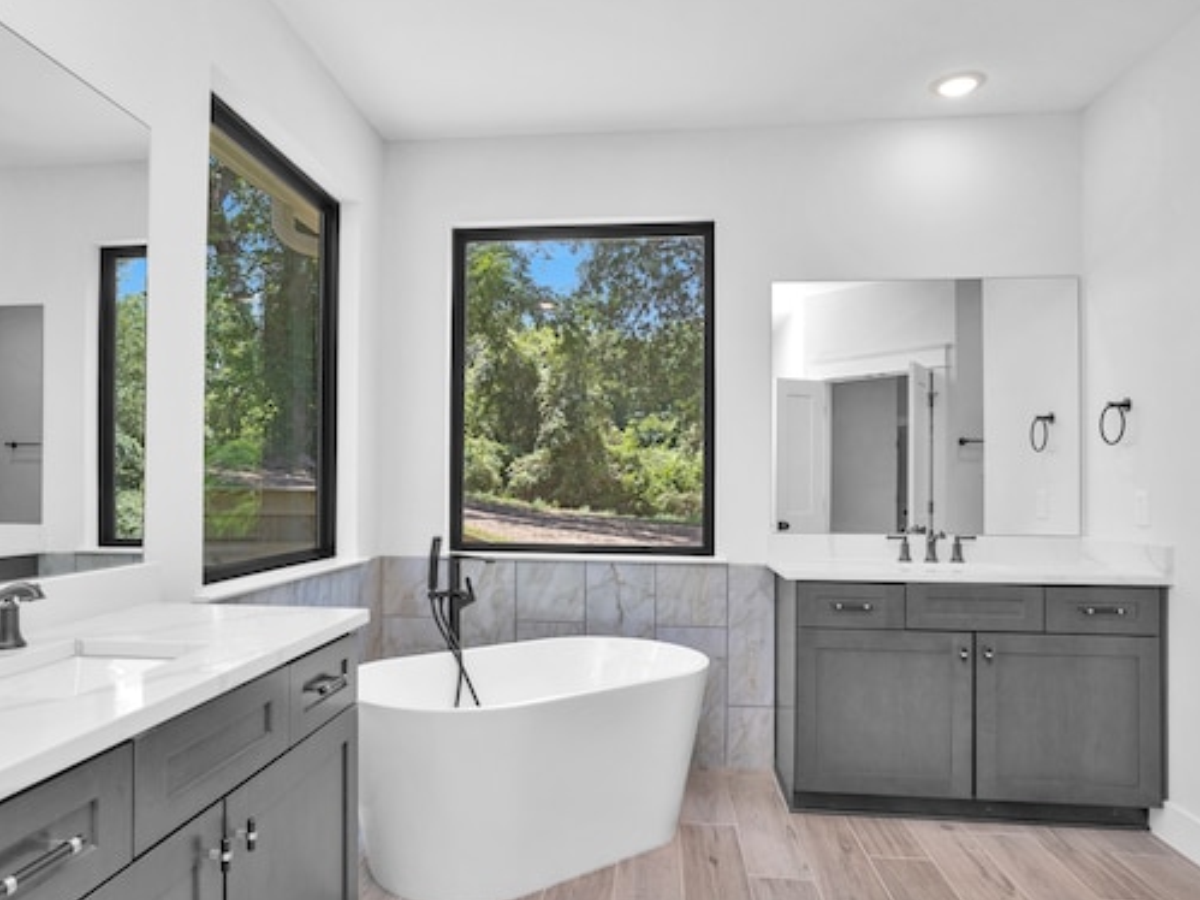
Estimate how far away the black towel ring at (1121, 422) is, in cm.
317.6
